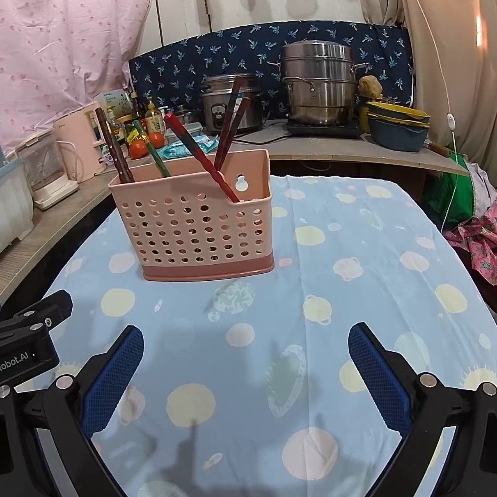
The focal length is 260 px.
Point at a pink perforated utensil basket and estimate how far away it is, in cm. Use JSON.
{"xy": [186, 232], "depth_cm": 28.9}
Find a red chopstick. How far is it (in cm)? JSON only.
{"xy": [218, 180], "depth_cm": 23.6}
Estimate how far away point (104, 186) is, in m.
0.584
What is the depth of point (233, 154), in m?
0.291
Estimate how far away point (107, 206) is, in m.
0.578
